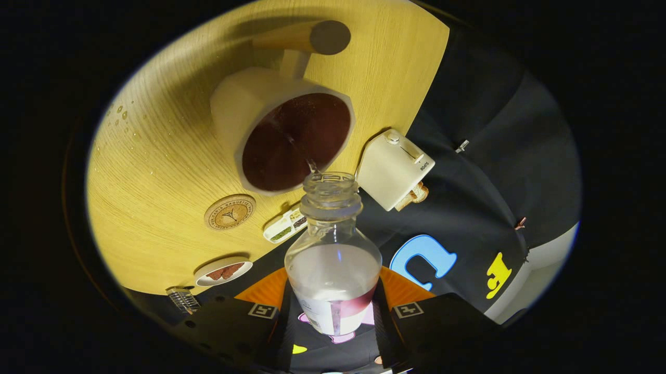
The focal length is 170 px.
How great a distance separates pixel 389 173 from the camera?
38.1 cm

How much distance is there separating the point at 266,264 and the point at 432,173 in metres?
0.926

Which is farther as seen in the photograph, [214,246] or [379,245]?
[379,245]

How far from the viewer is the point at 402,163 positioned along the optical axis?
35.7 cm

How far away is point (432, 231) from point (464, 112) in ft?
2.619

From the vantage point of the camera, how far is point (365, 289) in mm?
86

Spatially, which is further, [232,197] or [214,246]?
[214,246]

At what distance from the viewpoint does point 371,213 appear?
2.311ft

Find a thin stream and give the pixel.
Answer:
(311,164)

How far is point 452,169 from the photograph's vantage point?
797 mm

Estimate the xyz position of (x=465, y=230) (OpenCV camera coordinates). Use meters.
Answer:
(0.656, 0.214, 0.668)

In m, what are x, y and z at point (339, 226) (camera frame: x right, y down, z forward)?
(0.001, 0.020, 0.090)

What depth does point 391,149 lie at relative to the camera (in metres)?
0.371

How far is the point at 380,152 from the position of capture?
0.377 m

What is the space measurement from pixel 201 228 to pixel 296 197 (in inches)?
8.64

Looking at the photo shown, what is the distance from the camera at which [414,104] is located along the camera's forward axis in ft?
1.366

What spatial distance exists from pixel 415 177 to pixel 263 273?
2.223 feet

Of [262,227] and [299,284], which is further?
[262,227]

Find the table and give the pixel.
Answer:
(156, 156)
